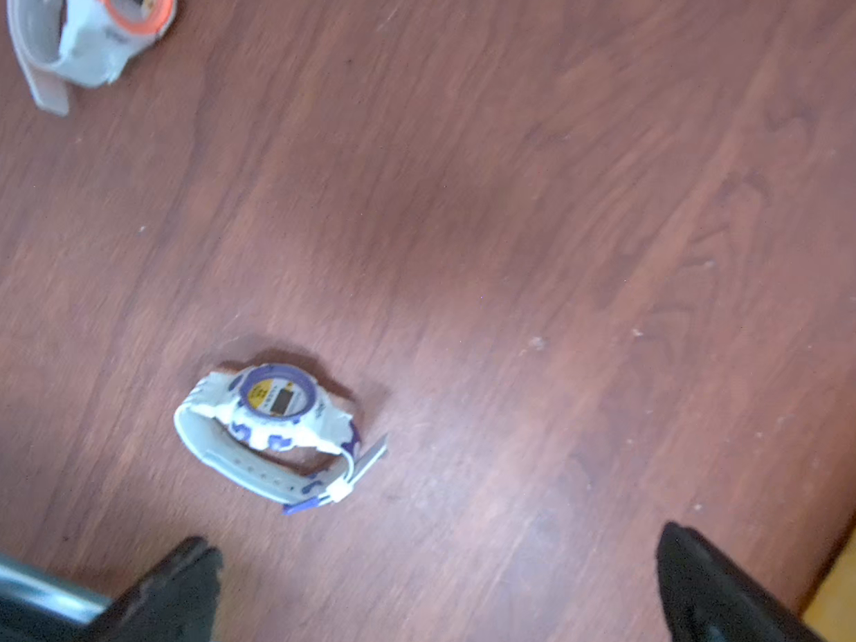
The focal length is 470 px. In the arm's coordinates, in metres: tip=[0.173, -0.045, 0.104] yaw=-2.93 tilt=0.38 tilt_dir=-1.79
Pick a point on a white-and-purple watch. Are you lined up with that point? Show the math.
White-and-purple watch: at (267, 407)
Going straight down, the gripper lands at: (407, 380)
Gap right in the picture: about -0.050 m
Gap up in the picture: about 0.001 m
Picture right, in the arm's axes = (cos(yaw), sin(yaw)) = (cos(-2.93), sin(-2.93)) = (-0.978, -0.210)
Picture up, in the arm's axes = (-sin(yaw), cos(yaw)) = (0.210, -0.978)
Move = gap right * picture right + gap up * picture up = -0.050 * (-0.978, -0.210) + 0.001 * (0.210, -0.978) = (0.049, 0.010) m
Target = tip + move = (0.173, -0.045) + (0.049, 0.010) = (0.222, -0.035) m
Length of the move = sqrt(0.049^2 + 0.010^2) = 0.050 m
Lined up (within 0.02 m)? 0.050 >= 0.02, so no
